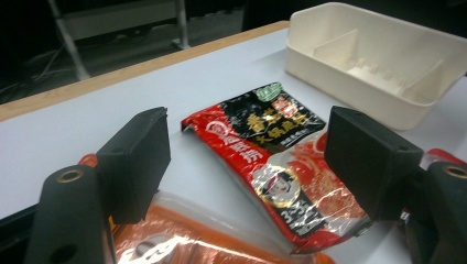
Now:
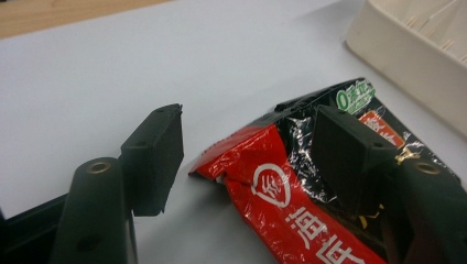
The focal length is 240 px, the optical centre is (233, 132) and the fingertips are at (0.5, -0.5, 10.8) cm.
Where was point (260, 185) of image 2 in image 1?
[211, 129]
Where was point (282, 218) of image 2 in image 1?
[224, 142]
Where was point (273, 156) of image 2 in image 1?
[218, 117]
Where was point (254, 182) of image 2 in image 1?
[208, 127]
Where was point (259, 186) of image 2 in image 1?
[210, 129]
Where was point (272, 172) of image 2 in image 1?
[218, 124]
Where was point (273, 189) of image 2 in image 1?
[219, 131]
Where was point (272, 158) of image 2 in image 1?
[218, 118]
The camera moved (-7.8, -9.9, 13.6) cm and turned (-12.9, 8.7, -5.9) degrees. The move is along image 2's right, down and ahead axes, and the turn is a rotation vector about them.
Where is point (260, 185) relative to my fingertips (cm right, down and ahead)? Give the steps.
Match in image 1: (211, 129)
Lens distortion: small
Without the rotation = (211, 129) rotated by (12.9, -8.7, 5.9) degrees = (175, 69)
Parallax in y = 69 - 185 = -116 px
Pixels from centre = 69 - 132 = -63 px
Depth = (focal length * move down - pixels from centre * move ahead) / parallax = (240 * (-9.9) - (-63) * 13.6) / (-116) = (-2376 - (-856.8)) / (-116) = -1519.2 / (-116) = 13.1 cm
Right of the camera = (x - centre x) * depth / focal length = (260 - 233) * 13.1 / 240 = 1.5 cm
Down from the camera = (y - centre y) * depth / focal length = (185 - 132) * 13.1 / 240 = 2.9 cm
From the fingertips = (right, down, depth) - fingertips = (1.5, 2.9, 13.1) - (0.5, -0.5, 10.8) = (1.0, 3.4, 2.3) cm
Between the fingers? no
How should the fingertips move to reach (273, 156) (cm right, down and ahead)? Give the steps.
Match in image 1: (218, 117)
Lens distortion: small
Without the rotation = (218, 117) rotated by (12.9, -8.7, 5.9) degrees = (184, 57)
Parallax in y = 57 - 156 = -99 px
Pixels from centre = 57 - 132 = -75 px
Depth = (focal length * move down - pixels from centre * move ahead) / parallax = (240 * (-9.9) - (-75) * 13.6) / (-99) = (-2376 - (-1020)) / (-99) = -1356 / (-99) = 13.7 cm
Right of the camera = (x - centre x) * depth / focal length = (273 - 233) * 13.7 / 240 = 2.3 cm
Down from the camera = (y - centre y) * depth / focal length = (156 - 132) * 13.7 / 240 = 1.4 cm
From the fingertips = (right, down, depth) - fingertips = (2.3, 1.4, 13.7) - (0.5, -0.5, 10.8) = (1.8, 1.9, 2.9) cm
Between the fingers? no
